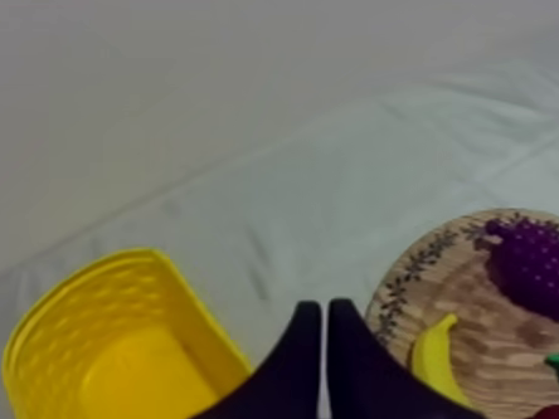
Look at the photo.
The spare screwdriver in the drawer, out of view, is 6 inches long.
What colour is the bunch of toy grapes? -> dark purple
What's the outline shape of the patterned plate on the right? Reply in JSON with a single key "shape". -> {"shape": "round"}
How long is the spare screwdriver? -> The spare screwdriver is 6 inches long.
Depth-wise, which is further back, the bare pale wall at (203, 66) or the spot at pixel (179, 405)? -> the bare pale wall at (203, 66)
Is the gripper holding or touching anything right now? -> No, the gripper doesn't appear to be holding anything.
